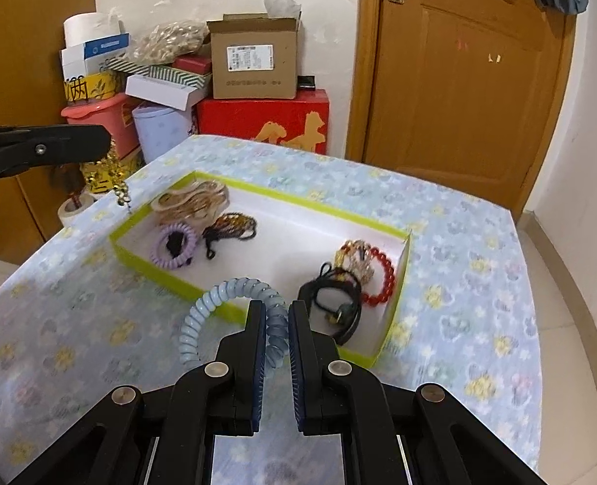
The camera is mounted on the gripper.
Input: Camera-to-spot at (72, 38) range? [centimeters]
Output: 55.6 cm
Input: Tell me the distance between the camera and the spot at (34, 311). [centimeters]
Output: 21.9 cm
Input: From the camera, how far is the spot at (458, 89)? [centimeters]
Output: 83.8 cm
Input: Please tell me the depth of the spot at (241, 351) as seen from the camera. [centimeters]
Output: 8.7 cm
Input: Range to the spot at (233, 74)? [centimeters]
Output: 74.7 cm
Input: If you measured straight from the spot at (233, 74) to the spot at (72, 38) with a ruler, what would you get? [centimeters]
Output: 55.1 cm
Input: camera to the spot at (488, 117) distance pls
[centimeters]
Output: 89.2 cm
